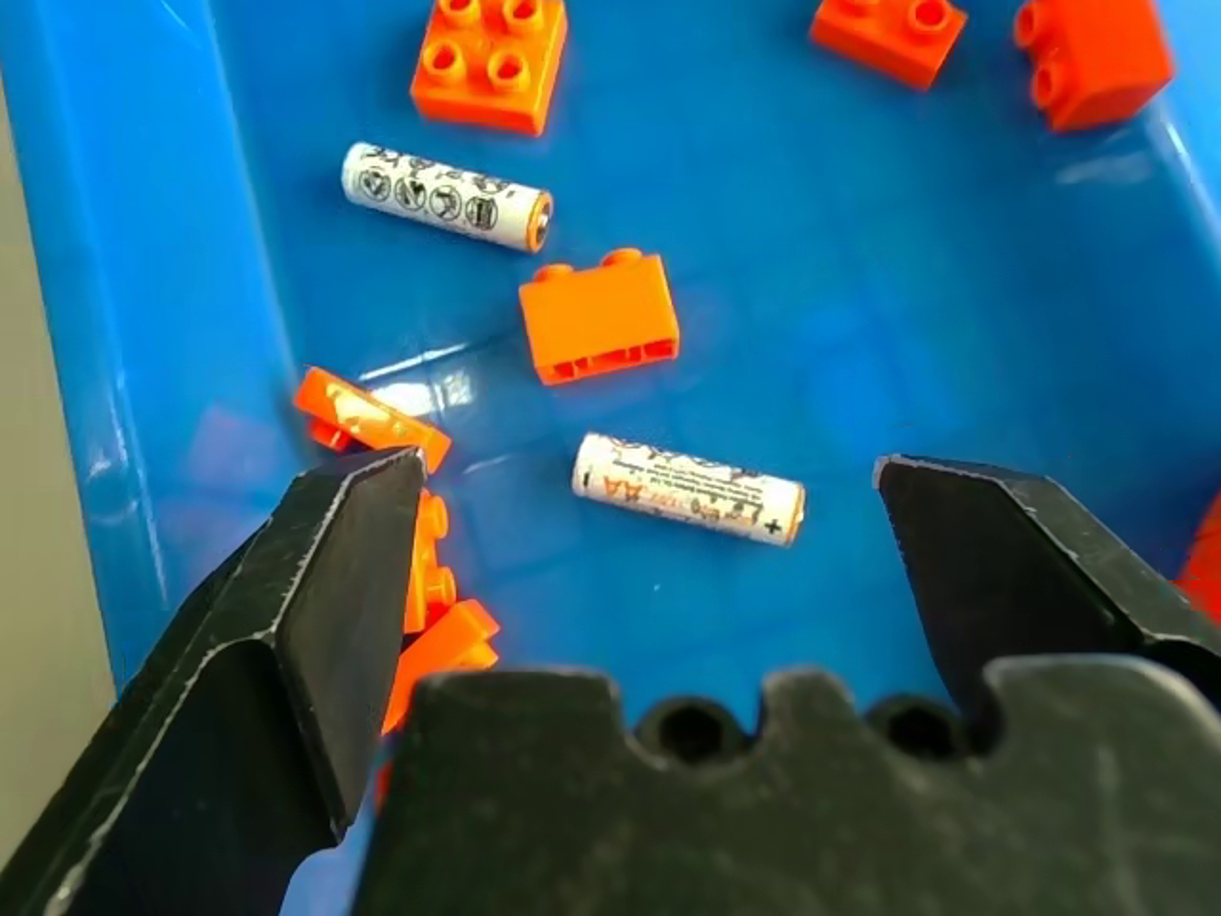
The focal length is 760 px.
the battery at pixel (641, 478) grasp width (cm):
1.3
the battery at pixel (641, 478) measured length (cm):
4.7
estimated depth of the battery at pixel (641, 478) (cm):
15.5
